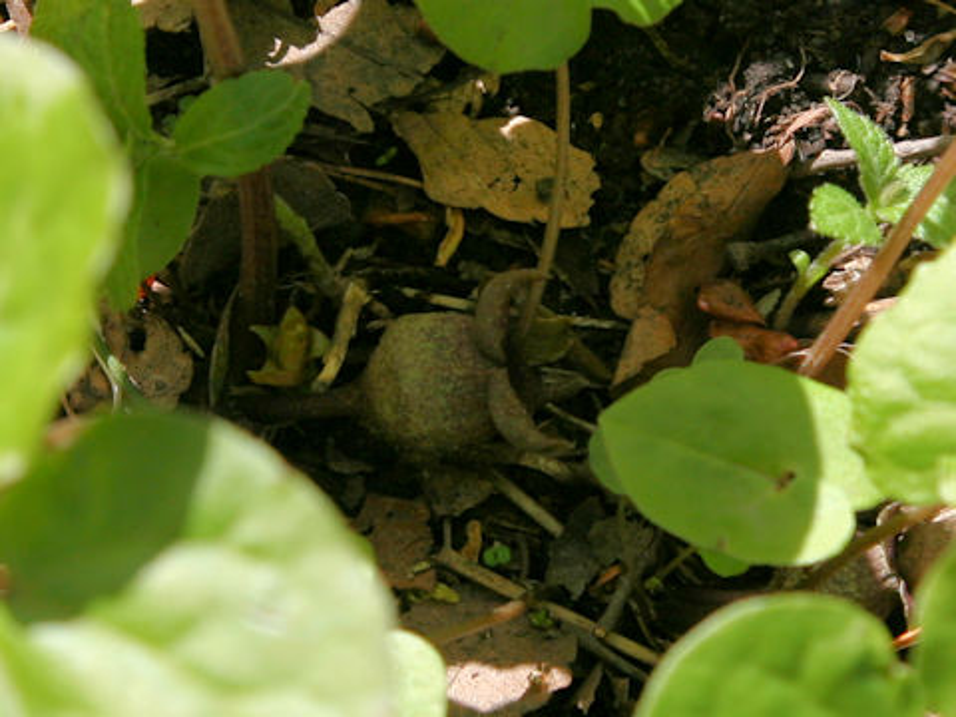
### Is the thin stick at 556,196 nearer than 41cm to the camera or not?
Yes.

